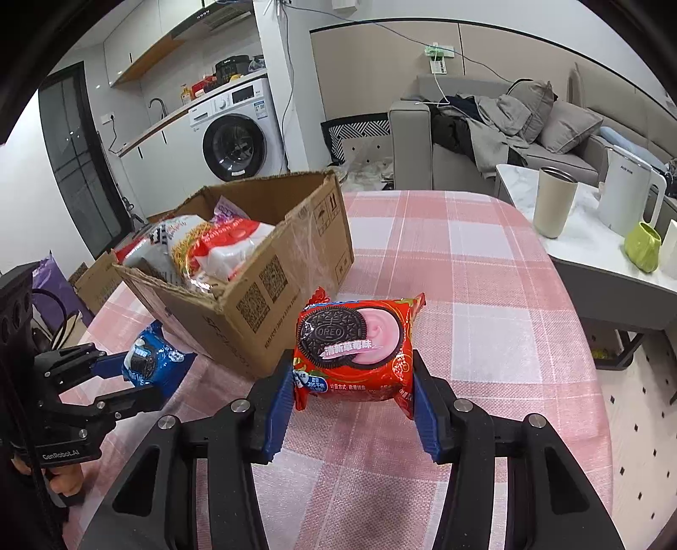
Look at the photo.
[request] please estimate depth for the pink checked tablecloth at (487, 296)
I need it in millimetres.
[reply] 217 mm
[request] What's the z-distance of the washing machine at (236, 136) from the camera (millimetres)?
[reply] 1369 mm
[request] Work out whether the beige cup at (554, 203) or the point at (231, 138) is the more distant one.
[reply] The point at (231, 138)
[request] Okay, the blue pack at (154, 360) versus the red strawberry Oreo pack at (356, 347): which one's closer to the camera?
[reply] The red strawberry Oreo pack
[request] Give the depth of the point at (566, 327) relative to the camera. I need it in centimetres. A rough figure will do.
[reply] 17 cm
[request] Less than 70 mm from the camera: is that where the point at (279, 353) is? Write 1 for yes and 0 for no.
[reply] 0
